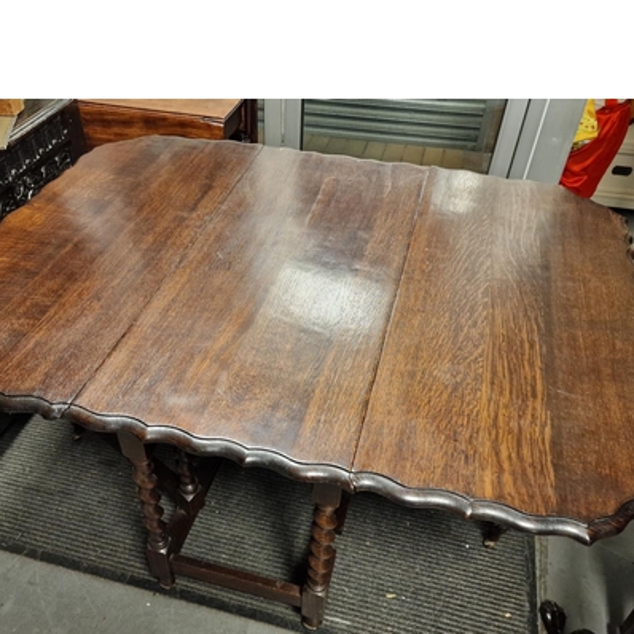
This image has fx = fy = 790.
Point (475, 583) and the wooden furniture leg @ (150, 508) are 94 cm apart.
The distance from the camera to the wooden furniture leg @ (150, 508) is 202 cm.
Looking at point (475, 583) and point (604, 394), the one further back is point (475, 583).
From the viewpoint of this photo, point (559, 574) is 228 cm away.
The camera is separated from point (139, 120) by 276 cm.
